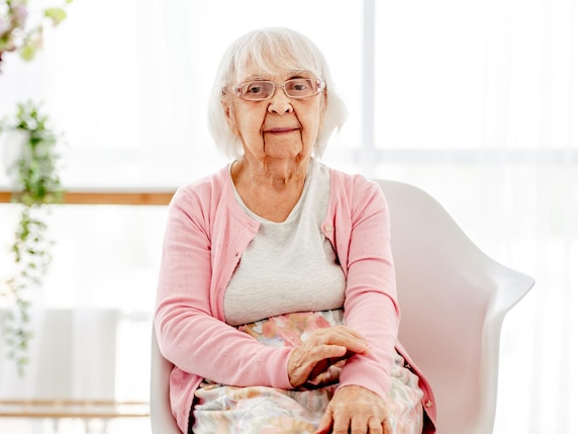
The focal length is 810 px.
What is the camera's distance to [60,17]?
1.26 metres

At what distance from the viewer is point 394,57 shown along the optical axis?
2664 mm

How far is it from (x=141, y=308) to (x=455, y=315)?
1.27m

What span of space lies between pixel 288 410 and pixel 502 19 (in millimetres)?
1609

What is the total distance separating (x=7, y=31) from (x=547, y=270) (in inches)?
79.4

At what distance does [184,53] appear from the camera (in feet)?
8.60

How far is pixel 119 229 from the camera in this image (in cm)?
277

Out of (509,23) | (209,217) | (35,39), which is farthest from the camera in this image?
(509,23)

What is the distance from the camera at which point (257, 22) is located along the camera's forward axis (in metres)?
2.63

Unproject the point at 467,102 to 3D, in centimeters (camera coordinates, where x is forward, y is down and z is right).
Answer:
(267, -37, 58)

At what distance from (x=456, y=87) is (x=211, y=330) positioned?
55.4 inches

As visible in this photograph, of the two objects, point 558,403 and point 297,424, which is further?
point 558,403

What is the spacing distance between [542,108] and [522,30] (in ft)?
0.84

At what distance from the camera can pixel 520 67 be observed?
2623 millimetres

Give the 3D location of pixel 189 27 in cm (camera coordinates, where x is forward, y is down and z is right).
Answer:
(262, -61, -32)

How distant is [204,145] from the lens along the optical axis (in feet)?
8.82

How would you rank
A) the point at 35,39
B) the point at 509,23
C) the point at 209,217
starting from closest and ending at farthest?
the point at 35,39, the point at 209,217, the point at 509,23

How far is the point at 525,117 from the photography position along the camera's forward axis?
104 inches

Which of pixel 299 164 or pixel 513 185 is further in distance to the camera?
pixel 513 185

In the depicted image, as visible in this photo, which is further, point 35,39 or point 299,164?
point 299,164

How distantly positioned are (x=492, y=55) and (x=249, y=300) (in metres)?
1.36

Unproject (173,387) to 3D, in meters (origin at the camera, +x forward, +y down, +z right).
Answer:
(1.70, 0.36, -0.24)

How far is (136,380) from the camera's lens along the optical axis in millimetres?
2858
